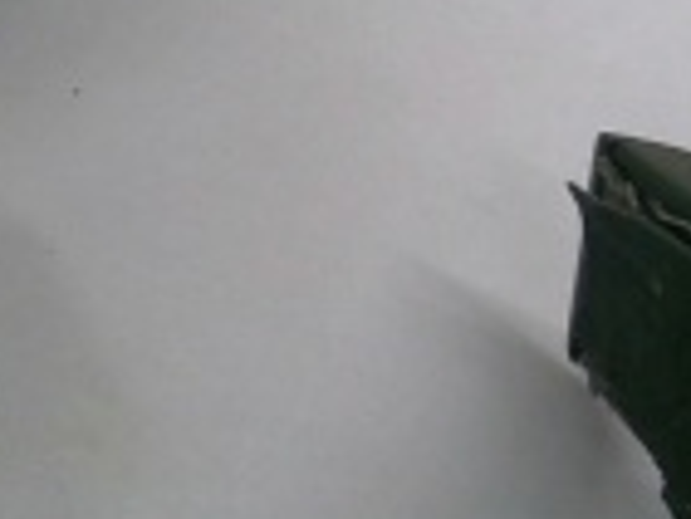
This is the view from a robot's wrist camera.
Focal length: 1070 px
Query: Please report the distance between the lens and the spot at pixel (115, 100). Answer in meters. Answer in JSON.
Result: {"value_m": 0.125}
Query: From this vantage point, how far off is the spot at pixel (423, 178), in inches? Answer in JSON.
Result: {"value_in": 5.0}
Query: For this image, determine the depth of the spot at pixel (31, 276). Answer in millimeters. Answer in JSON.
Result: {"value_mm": 110}
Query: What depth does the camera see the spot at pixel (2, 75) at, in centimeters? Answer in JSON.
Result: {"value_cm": 12.3}
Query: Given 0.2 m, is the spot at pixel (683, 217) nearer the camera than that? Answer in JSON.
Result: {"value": true}
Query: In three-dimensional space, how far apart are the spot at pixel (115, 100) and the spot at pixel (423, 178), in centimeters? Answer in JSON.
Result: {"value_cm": 3.8}
